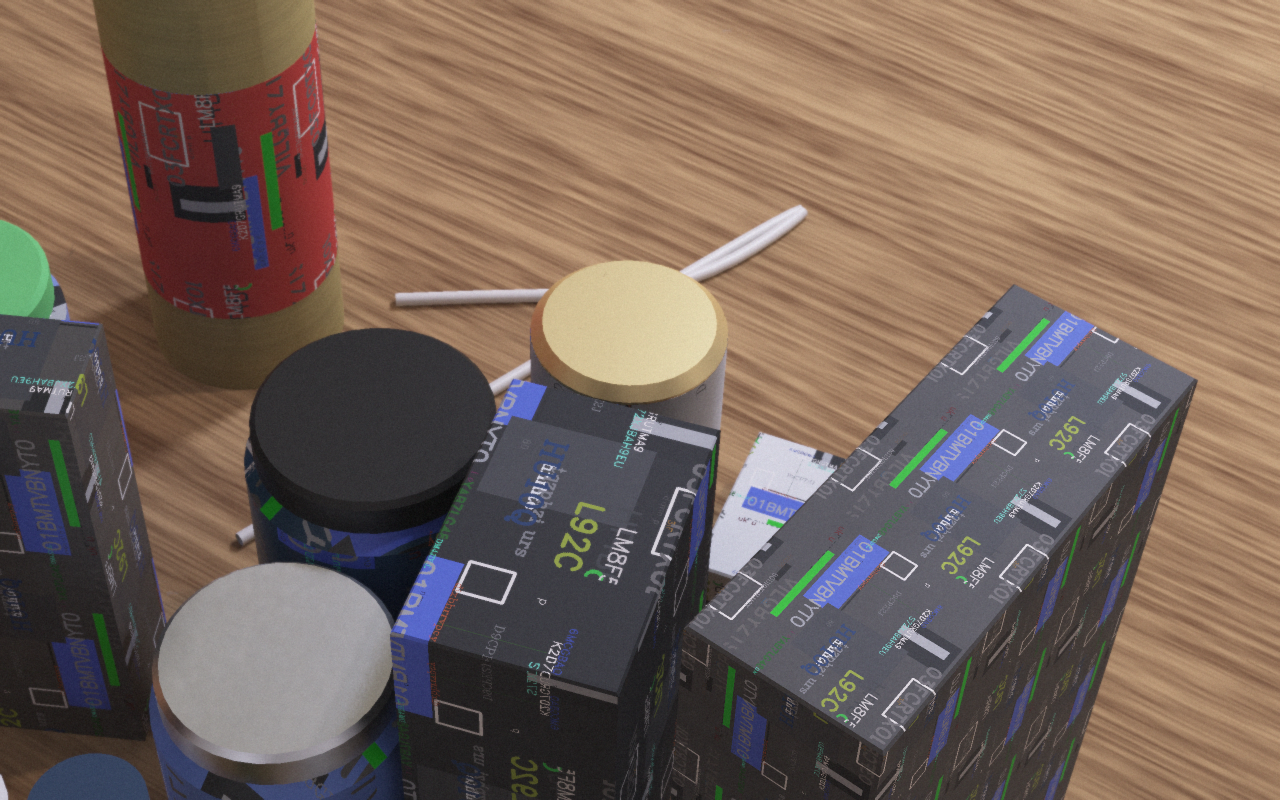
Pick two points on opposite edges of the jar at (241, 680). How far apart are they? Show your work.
True size: about 7.0 cm
Edges: (153, 680), (393, 680)
Size in the image = 393 - 153 = 240 px
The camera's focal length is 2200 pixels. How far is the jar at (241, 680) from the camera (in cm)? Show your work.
Distance = focal length * true size / size in the image = 2200 * 7.0 / 240 = 64.2 cm
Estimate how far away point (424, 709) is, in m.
0.619
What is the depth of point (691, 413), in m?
0.725
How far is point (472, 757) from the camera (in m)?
0.630
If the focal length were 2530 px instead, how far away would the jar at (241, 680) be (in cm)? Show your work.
Distance = focal length * true size / size in the image = 2530 * 7.0 / 240 = 73.8 cm
